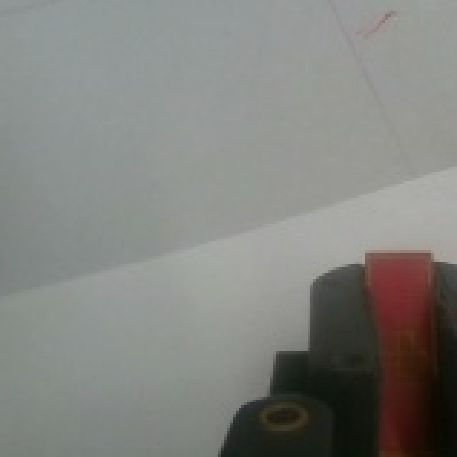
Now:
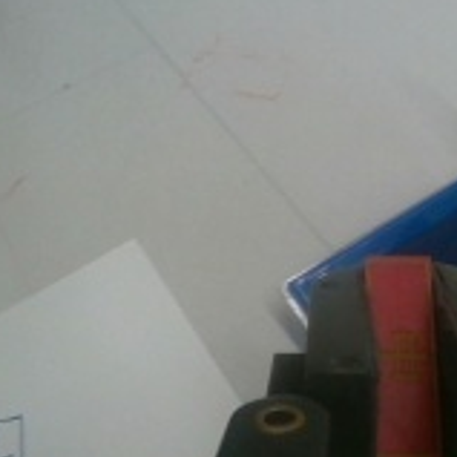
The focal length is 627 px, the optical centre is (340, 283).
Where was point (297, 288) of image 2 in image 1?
out of view
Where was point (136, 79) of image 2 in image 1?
out of view
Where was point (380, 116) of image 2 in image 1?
out of view
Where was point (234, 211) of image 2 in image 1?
out of view
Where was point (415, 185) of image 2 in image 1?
out of view
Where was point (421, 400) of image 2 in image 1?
moved
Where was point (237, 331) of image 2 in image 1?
out of view
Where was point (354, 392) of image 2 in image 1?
on the gripper
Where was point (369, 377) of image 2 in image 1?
on the gripper
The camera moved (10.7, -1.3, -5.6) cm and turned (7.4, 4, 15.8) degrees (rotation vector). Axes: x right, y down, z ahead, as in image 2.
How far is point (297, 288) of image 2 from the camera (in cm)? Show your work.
In image 1: out of view, so can't triangulate
Depth ≈ 18.8 cm
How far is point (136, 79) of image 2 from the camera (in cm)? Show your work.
In image 1: out of view, so can't triangulate
Depth ≈ 26.6 cm
